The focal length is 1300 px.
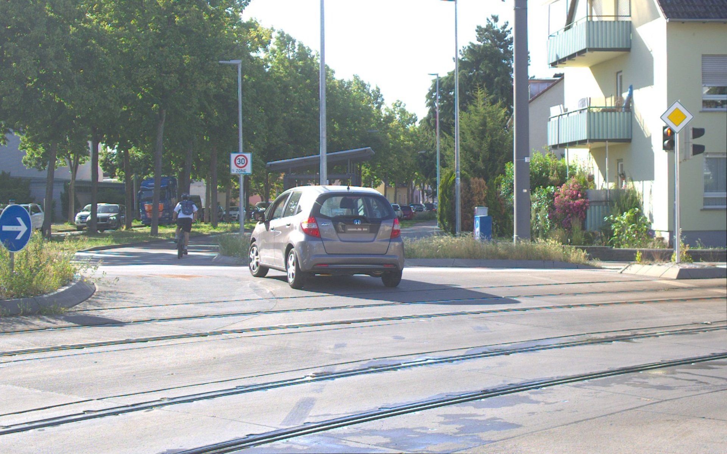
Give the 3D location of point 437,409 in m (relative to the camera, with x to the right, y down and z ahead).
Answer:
(0.54, 1.31, 9.15)

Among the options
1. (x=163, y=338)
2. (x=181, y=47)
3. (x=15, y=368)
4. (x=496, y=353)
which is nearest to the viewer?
(x=15, y=368)

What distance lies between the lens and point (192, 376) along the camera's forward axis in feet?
34.8

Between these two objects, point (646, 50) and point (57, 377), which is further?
point (646, 50)

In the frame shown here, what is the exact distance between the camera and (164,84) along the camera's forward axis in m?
53.4

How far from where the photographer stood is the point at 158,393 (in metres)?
9.83

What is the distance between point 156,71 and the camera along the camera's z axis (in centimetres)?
5056

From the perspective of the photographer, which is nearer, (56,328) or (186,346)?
(186,346)

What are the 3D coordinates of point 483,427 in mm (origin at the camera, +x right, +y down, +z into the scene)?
(800, 1333, 8480)

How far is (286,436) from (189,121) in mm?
49435

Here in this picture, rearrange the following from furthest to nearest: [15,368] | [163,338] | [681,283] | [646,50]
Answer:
1. [646,50]
2. [681,283]
3. [163,338]
4. [15,368]

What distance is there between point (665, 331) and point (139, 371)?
236 inches

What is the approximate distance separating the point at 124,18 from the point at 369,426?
48.9m

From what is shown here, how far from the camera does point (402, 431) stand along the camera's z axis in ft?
27.4

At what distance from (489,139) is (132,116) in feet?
101

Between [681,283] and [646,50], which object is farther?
[646,50]

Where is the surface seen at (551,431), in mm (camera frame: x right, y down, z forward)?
(1231, 1344, 8394)

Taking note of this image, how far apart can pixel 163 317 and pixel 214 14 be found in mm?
37452

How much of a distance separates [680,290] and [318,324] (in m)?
7.03

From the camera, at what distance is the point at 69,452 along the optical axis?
7.60m

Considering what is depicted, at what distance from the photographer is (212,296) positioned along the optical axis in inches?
694

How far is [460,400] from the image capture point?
9477 millimetres

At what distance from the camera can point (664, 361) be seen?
11766mm
